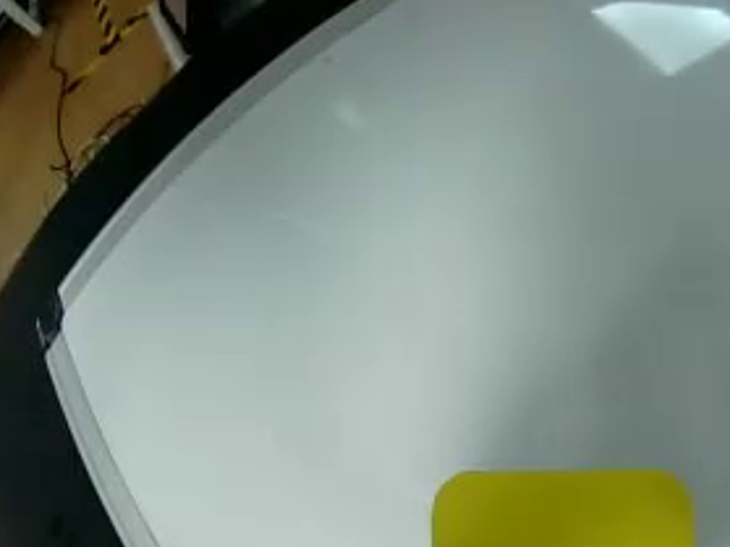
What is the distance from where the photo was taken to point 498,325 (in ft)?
0.534

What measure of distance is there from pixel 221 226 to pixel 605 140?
0.474 feet

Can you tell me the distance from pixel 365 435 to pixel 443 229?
0.230ft

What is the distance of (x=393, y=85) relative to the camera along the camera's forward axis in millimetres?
208

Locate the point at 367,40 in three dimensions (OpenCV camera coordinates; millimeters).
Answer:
(-6, -99, 222)

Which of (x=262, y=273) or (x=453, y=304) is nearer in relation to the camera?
(x=453, y=304)

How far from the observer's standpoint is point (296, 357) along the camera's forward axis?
185 mm

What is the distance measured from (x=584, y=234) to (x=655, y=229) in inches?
0.88

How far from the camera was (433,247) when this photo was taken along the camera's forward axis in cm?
17.9

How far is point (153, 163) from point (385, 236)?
0.446 ft

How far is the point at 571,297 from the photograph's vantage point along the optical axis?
157mm

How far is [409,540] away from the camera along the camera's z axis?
0.153m

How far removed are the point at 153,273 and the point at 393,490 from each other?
0.451 ft

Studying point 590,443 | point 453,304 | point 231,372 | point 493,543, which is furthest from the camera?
point 231,372

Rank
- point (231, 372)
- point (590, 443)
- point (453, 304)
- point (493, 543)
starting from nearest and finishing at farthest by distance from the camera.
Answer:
point (493, 543)
point (590, 443)
point (453, 304)
point (231, 372)

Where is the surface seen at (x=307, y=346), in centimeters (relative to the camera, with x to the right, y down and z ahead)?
(-2.0, 2.3, 18.5)

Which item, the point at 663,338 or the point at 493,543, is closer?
the point at 493,543

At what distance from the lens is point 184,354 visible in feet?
0.674

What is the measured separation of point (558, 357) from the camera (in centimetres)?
15.3

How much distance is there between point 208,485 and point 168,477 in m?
0.020

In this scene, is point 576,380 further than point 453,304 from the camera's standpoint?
No

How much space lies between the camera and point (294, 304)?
0.192m

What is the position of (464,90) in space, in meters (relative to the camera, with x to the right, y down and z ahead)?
(0.031, -0.068, 0.196)
